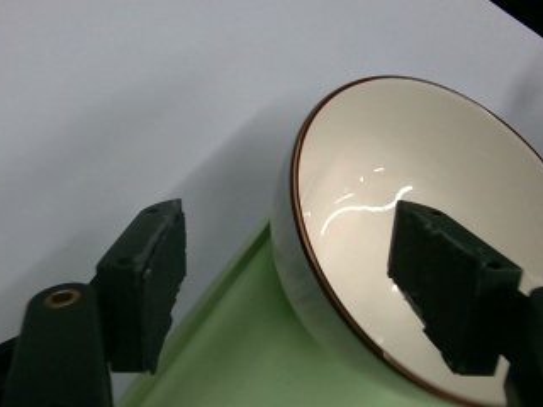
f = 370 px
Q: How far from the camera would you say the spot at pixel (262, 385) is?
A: I'd say 0.142 m.
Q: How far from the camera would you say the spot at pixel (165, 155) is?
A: I'd say 0.175 m.
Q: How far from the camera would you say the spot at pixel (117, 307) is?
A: I'd say 0.068 m.
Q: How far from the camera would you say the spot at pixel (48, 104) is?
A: I'd say 0.165 m.
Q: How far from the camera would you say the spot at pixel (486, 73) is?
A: I'd say 0.288 m.
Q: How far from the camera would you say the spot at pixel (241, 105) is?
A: I'd say 0.203 m.
